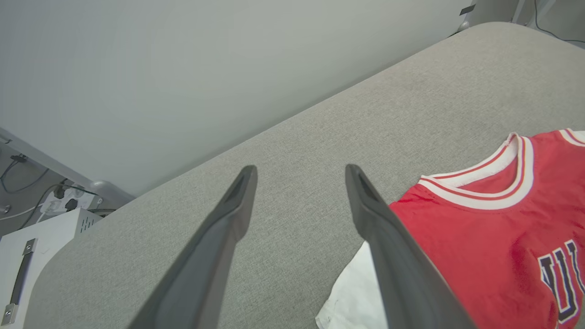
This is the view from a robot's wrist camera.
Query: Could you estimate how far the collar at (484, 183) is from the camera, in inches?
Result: 10.2 in
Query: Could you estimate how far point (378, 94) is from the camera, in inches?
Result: 15.8 in
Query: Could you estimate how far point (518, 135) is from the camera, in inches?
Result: 11.5 in
